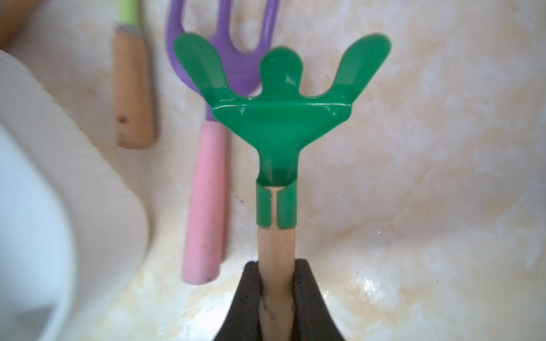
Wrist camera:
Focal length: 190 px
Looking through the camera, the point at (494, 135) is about 13.7 centimetres away.
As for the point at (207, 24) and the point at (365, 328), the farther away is the point at (207, 24).
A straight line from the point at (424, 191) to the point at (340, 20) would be 13.9 centimetres long.
